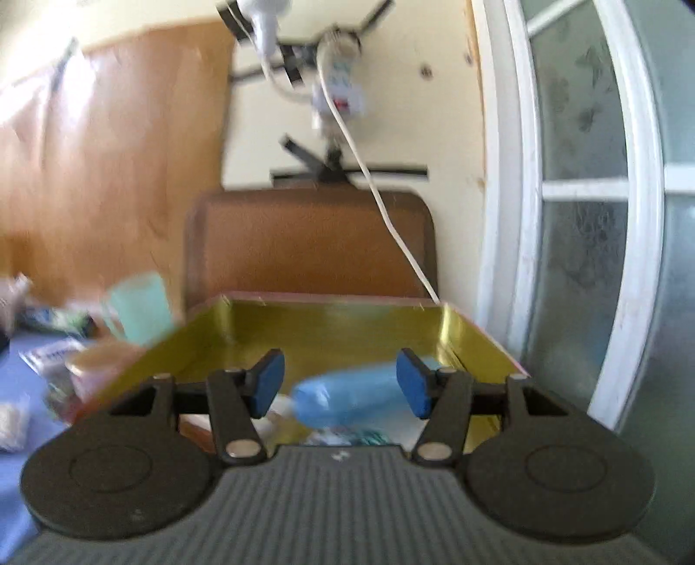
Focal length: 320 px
What's the spatial distance between the spot at (155, 127) and the spot at (481, 310)?
(A) 107.5 centimeters
(B) 63.7 centimeters
(B)
the spot at (481, 310) further than 30 centimeters from cam
(A) No
(B) Yes
(B)
Depth estimate for the spot at (248, 110), please.
(A) 26.5 centimeters
(B) 15.4 centimeters
(C) 45.5 centimeters
(C)
is the spot at (362, 196) nearer to camera compared to the spot at (617, 326)
(A) Yes
(B) No
(B)
Find the real distance, not the image one, between the spot at (248, 110) and the spot at (224, 156).
(A) 5.3 centimeters
(B) 8.5 centimeters
(C) 3.3 centimeters
(D) 13.5 centimeters
(B)
please estimate depth for the spot at (155, 127)
(A) 43.8 centimeters
(B) 85.5 centimeters
(C) 22.4 centimeters
(A)
Tell me the distance between the camera and the spot at (509, 52).
(A) 40.6 centimeters
(B) 85.7 centimeters
(C) 181.0 centimeters
(A)
how far away is the spot at (362, 196) from the spot at (509, 52)
(A) 24.4 centimeters
(B) 38.5 centimeters
(B)
